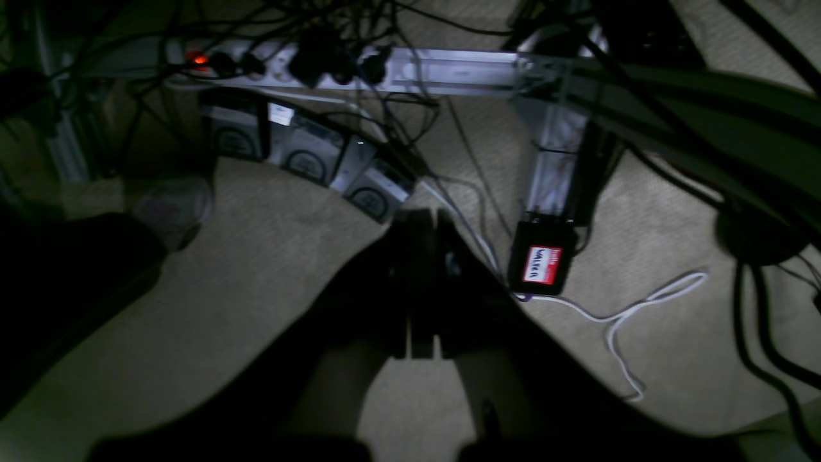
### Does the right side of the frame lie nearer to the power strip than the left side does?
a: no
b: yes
a

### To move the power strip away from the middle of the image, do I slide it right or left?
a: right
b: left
b

